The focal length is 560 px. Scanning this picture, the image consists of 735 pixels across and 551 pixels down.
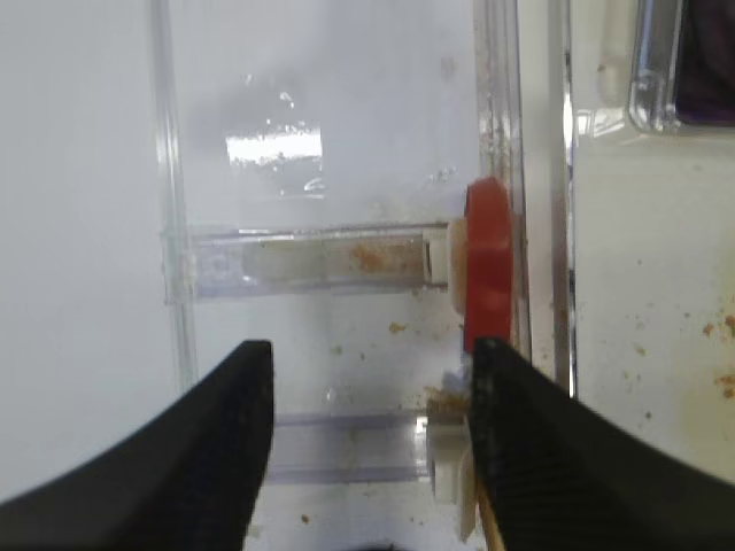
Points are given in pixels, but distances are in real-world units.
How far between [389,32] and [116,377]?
0.23m

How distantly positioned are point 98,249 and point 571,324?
248 mm

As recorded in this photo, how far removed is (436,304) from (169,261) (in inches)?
5.58

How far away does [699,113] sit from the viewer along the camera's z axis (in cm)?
26.2

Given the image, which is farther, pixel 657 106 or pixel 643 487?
pixel 657 106

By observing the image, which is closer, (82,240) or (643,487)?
(643,487)

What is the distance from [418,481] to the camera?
297 millimetres

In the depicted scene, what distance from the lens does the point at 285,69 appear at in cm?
28.5

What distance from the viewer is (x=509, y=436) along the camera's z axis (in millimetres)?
95

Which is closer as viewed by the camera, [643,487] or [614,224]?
[643,487]

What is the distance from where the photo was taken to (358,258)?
0.29m

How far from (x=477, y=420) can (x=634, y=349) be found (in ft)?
0.66

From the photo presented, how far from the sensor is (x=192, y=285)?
29.6 cm

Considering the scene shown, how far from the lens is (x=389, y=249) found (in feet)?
0.95

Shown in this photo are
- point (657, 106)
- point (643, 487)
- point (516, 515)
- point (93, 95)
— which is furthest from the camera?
point (93, 95)

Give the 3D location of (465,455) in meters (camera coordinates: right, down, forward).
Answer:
(0.042, 0.090, 0.248)

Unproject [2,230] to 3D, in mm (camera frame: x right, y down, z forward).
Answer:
(-194, -10, 300)

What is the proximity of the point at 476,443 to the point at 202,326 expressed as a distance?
212mm

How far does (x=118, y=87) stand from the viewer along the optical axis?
291 mm

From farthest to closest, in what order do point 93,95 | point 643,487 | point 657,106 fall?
point 93,95 → point 657,106 → point 643,487

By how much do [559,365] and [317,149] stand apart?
165mm

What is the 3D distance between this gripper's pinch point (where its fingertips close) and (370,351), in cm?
17.4

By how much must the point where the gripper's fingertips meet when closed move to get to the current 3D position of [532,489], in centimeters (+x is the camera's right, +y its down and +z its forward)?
(2.3, 0.7, -3.8)

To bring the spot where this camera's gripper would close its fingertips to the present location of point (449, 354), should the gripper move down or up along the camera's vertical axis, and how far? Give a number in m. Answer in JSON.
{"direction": "down", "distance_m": 0.026}

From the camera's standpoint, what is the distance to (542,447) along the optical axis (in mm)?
79

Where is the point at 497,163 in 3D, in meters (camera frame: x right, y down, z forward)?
(0.064, -0.043, 0.281)

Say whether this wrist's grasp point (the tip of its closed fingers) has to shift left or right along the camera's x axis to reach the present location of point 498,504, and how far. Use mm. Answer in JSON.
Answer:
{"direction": "right", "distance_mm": 22}
